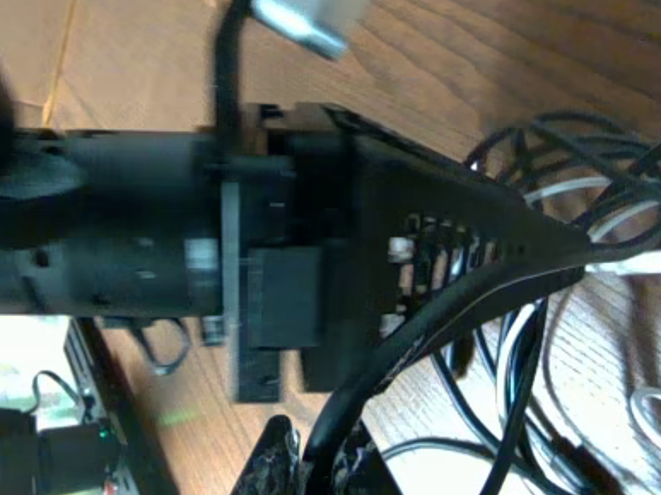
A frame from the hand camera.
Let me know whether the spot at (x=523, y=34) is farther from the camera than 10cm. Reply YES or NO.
YES
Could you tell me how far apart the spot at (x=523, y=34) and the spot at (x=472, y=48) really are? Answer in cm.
approx. 2.7cm
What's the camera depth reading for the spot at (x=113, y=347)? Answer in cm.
approx. 60.7cm
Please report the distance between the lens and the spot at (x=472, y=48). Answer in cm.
approx. 27.6cm
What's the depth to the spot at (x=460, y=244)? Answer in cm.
approx. 15.0cm
